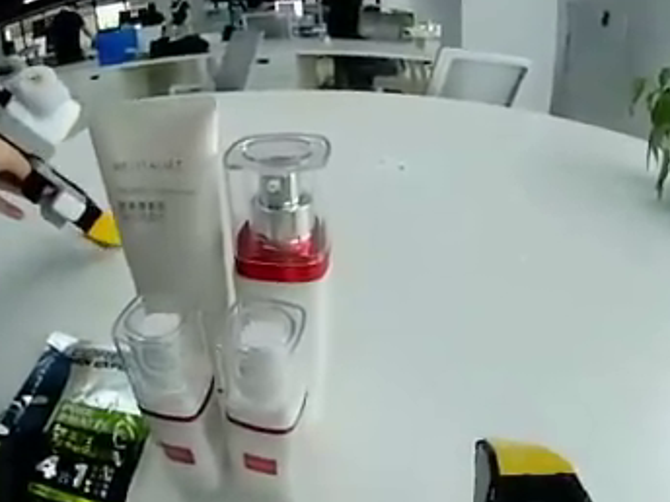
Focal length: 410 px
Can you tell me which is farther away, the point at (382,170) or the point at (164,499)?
the point at (382,170)
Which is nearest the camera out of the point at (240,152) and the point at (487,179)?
the point at (240,152)
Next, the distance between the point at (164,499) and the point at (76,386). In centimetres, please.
~11.1 cm
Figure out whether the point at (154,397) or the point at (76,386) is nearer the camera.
the point at (154,397)
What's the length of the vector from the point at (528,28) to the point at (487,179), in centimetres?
~250.5 cm
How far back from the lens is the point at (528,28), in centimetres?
~230.3 cm
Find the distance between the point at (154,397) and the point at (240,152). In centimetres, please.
~10.0 cm
